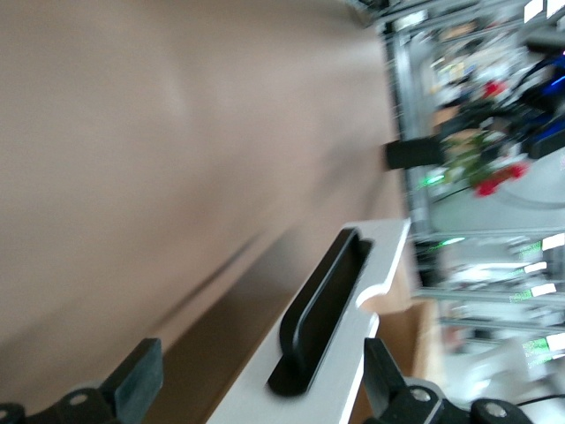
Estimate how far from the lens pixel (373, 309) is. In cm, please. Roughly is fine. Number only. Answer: 46
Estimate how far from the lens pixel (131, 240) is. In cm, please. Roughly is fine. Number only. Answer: 29
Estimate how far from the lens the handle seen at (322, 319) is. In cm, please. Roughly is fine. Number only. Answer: 27
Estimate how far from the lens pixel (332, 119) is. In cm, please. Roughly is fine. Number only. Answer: 75
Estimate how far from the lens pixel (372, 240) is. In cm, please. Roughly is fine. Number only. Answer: 35
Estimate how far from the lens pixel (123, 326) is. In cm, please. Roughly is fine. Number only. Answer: 28
